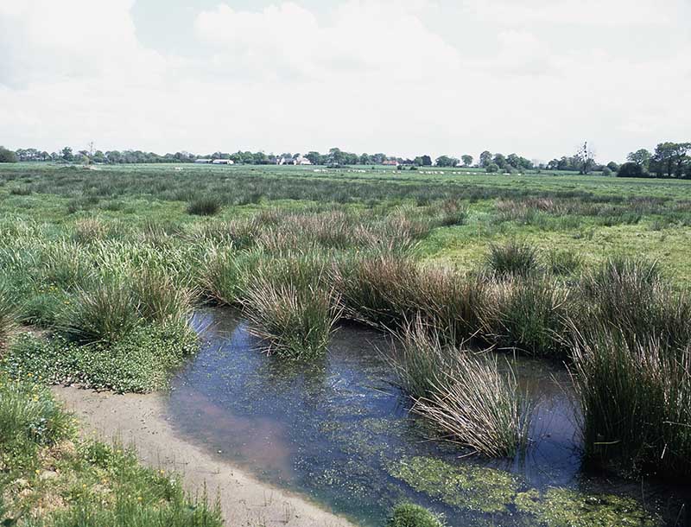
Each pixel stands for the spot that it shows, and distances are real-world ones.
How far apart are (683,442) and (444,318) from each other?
4.09m

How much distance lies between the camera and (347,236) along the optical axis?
14273 mm

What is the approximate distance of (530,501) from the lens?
496 centimetres

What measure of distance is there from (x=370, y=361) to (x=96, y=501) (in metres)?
4.75

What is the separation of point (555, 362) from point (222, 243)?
819 centimetres

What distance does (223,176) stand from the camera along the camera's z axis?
203 ft

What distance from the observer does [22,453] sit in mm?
4664

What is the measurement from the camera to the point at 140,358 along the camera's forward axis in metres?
7.64

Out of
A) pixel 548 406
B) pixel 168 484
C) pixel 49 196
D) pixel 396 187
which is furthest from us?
pixel 396 187

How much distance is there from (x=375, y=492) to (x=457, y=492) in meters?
0.72

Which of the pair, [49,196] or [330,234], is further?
[49,196]

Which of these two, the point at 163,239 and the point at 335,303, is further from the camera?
the point at 163,239

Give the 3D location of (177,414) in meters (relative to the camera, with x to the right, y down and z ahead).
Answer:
(-1.89, 1.69, 6.55)

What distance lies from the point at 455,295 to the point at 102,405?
5.14 meters

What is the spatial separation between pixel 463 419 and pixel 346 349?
3.32 metres

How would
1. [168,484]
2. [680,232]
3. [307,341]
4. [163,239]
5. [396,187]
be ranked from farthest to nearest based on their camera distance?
[396,187]
[680,232]
[163,239]
[307,341]
[168,484]

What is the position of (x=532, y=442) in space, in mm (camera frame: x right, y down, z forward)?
(1916, 1836, 5977)

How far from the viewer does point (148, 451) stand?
5.58 metres

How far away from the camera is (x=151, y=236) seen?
13.7m

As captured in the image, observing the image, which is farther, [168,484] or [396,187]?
[396,187]

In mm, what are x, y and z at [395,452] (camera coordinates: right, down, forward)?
(491, 1868, 5773)

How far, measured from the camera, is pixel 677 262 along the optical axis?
13867 millimetres

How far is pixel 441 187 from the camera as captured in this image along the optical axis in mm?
47469
